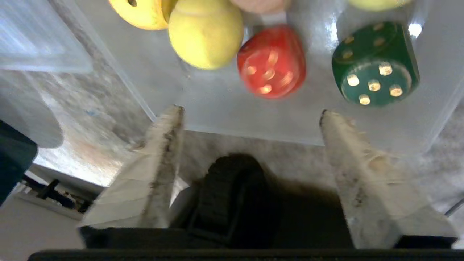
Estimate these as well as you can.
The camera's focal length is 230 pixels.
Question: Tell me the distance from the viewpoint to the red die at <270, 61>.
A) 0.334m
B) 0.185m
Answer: B

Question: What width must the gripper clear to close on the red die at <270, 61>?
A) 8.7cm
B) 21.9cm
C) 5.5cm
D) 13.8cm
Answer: C

